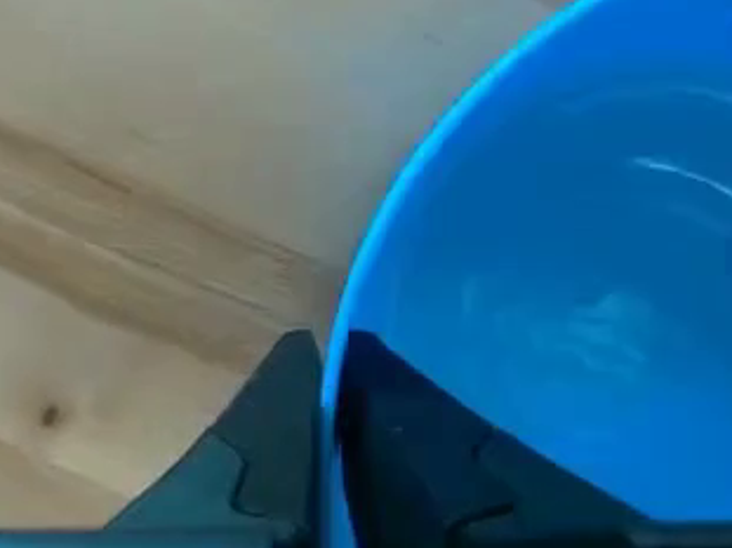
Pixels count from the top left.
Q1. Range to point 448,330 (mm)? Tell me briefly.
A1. The camera is separated from point 448,330 by 135 millimeters.

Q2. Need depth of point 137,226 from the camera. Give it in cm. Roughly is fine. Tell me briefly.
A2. The distance from the camera to point 137,226 is 13 centimeters.

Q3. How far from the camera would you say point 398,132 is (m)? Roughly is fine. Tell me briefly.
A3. The estimated depth of point 398,132 from the camera is 0.13 meters.

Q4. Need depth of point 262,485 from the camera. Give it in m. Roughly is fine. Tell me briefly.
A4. The distance from the camera to point 262,485 is 0.06 meters.

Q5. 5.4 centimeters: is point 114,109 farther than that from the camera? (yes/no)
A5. Yes

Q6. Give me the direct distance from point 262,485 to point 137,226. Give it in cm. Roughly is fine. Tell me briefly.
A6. The segment joining point 262,485 and point 137,226 has a length of 7 centimeters.

